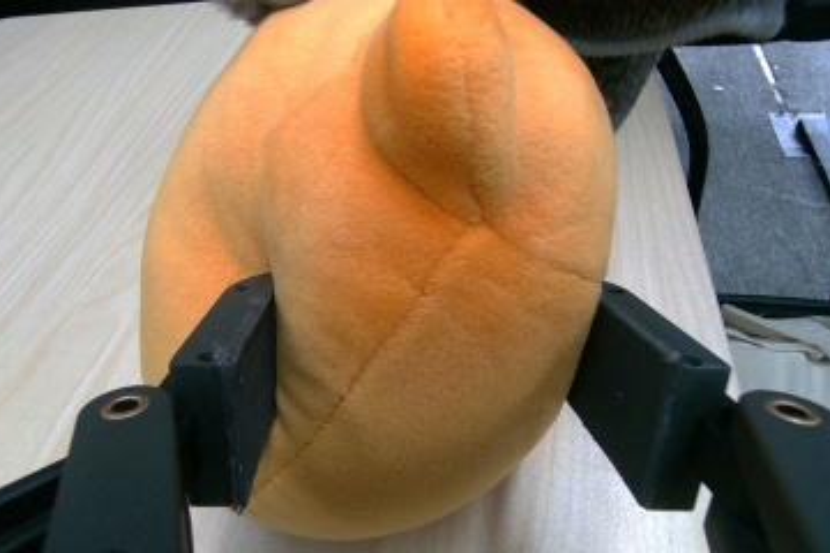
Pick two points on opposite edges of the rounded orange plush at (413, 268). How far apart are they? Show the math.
Real size ≈ 9.0 cm
Edges: (144, 260), (602, 275)
Size in pixels = √((602 - 144)² + (275 - 260)²) = 458 px
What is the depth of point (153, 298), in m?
0.10
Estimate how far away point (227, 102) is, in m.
0.09
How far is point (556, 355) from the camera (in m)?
0.08
